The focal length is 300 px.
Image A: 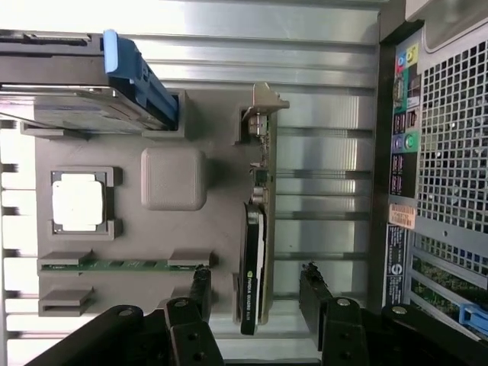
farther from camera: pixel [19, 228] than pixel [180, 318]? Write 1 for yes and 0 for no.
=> 1
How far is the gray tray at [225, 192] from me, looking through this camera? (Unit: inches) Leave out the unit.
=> 11
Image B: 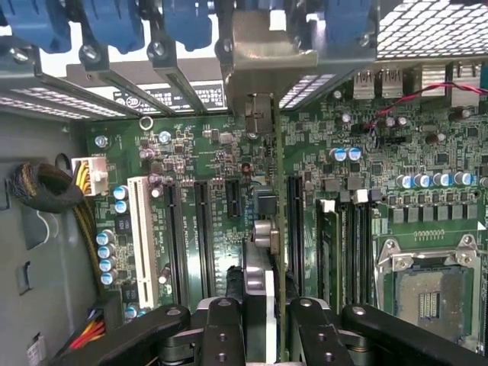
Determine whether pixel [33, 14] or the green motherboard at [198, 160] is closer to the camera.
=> pixel [33, 14]
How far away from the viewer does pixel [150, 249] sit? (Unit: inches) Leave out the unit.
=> 8
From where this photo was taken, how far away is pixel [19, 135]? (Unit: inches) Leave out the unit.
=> 6
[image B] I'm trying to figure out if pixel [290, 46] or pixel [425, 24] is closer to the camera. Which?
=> pixel [290, 46]
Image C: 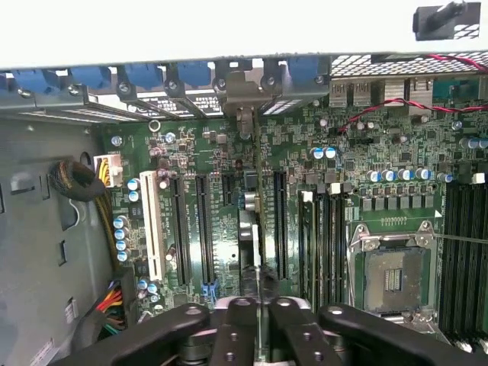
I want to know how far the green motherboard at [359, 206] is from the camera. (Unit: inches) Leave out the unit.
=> 10
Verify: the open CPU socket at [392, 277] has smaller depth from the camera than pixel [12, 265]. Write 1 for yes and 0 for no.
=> 0
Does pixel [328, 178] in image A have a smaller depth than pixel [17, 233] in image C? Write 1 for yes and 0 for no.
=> 0
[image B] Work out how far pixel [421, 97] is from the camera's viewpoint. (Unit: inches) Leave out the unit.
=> 7
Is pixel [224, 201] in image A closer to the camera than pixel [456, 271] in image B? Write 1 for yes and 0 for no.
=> 0
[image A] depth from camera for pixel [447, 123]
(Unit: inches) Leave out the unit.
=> 8
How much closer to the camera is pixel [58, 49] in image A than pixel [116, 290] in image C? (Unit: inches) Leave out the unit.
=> 4
